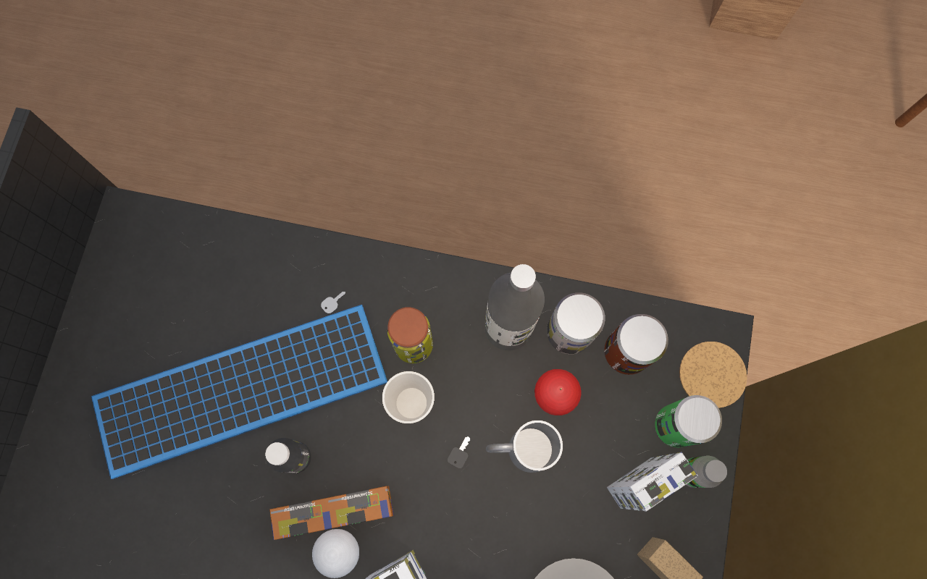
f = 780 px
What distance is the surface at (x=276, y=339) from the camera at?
Approximately 1.22 m
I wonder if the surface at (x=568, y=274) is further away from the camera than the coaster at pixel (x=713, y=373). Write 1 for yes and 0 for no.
1
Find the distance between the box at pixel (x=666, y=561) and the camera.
Approximately 1.08 m
